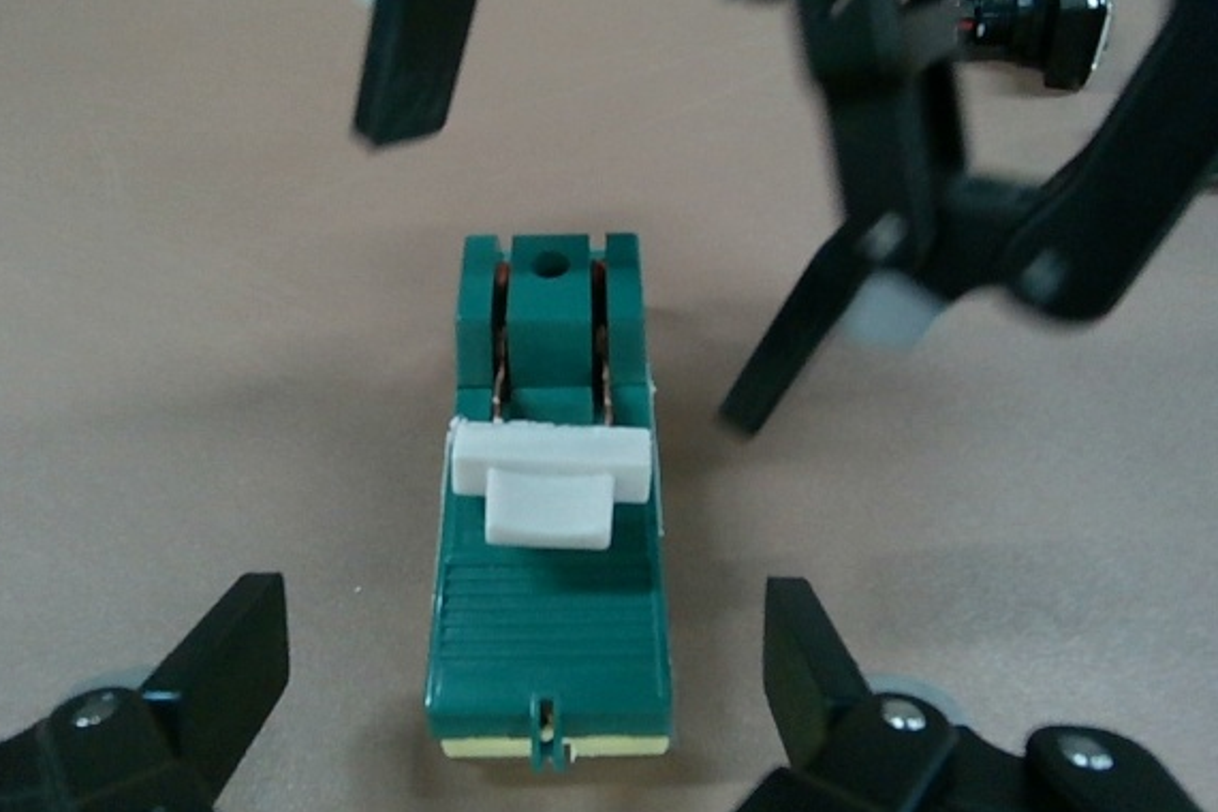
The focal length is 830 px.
grip width for the switch (m)	0.043
object length the switch (m)	0.108
lens-to-switch distance (m)	0.145
